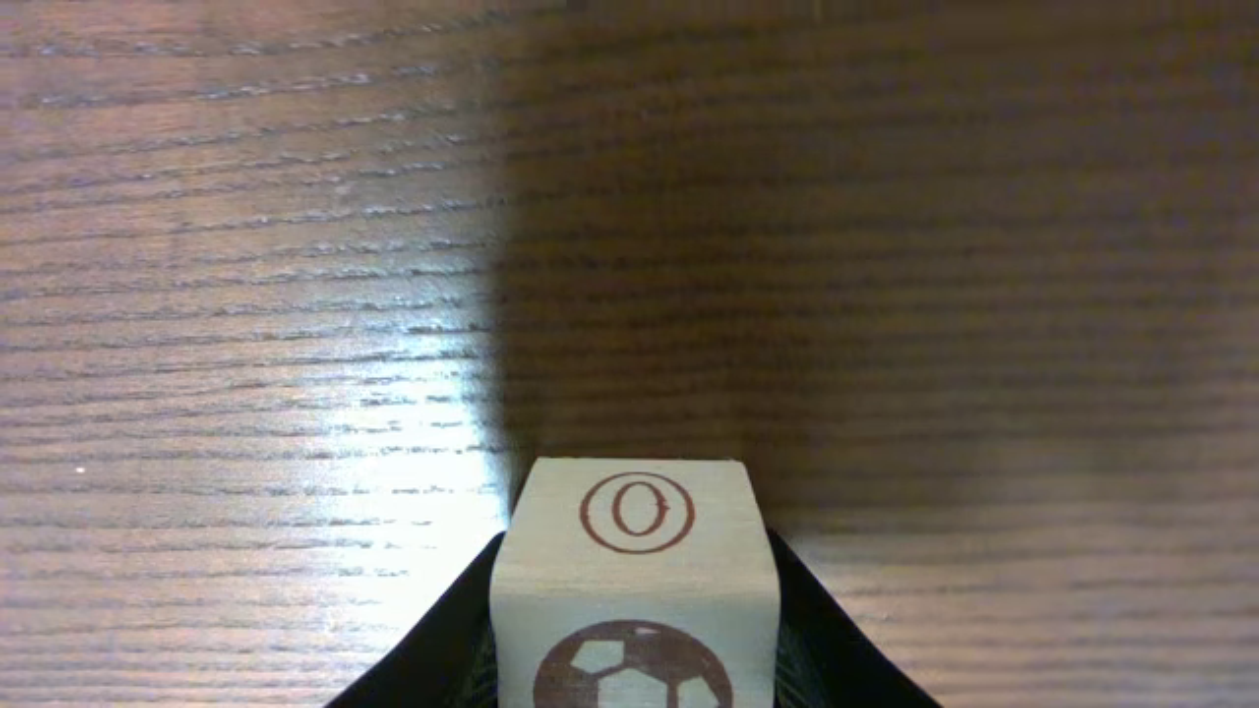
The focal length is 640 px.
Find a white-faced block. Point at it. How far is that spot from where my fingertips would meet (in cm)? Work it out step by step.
Where the fingertips would meet: pixel (622, 585), depth ≈ 9.5 cm
White-faced block: pixel (636, 579), depth ≈ 6.8 cm
Forward = object depth − fingertip depth = 6.8 − 9.5 = -2.7 cm
Right of the fingertips ≈ 0.2 cm
Down from the fingertips ≈ -1.0 cm
Distance = √(forward² + right² + down²) = √((-2.7)² + 0.2² + (-1.0)²) = 2.9 cm
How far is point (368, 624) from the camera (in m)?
0.105
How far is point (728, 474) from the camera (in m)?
0.088
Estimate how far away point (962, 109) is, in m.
0.076
